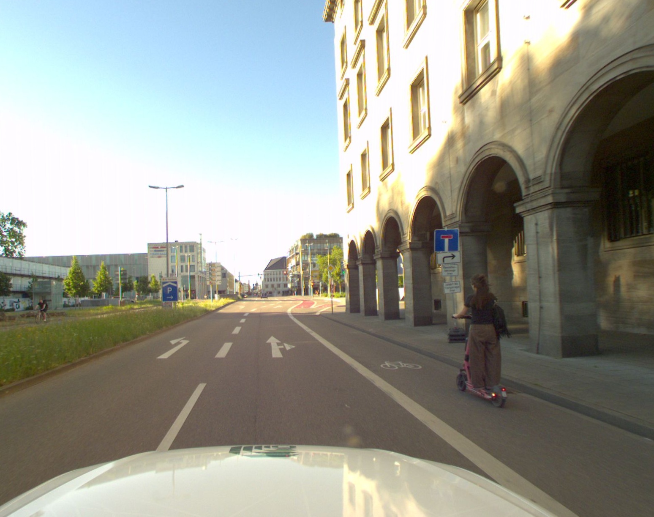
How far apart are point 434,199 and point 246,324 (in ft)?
33.5

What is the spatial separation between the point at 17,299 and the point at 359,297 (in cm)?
6093

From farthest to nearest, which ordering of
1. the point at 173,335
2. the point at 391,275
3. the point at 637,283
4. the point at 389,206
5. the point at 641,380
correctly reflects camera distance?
the point at 391,275
the point at 389,206
the point at 173,335
the point at 637,283
the point at 641,380

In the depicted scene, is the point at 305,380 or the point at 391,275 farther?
the point at 391,275

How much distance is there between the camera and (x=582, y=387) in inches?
246

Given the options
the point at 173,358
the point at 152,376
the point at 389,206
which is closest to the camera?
the point at 152,376

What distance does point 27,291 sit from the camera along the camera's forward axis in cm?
6001

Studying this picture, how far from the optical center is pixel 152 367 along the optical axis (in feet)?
25.9

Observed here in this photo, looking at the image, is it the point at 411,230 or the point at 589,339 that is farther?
the point at 411,230

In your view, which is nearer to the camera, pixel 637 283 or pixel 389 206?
pixel 637 283

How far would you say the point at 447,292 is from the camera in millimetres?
11682

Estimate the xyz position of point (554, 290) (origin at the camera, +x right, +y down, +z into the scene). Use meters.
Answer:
(4.26, 0.64, 8.74)

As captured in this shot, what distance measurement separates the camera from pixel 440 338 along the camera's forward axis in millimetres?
11842

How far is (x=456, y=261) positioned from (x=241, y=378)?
699cm

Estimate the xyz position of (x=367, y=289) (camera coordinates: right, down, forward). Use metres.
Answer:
(2.04, 1.73, 23.02)

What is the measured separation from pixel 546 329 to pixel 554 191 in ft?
8.71

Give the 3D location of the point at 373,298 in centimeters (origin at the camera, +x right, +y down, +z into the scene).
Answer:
(235, 218, 2303)

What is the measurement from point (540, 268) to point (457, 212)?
3587 millimetres

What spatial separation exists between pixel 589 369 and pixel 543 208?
3216mm

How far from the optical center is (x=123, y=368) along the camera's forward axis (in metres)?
7.77

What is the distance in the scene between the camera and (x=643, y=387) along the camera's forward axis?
607 cm

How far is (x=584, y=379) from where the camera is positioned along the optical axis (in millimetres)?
6653

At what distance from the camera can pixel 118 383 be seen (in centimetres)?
636
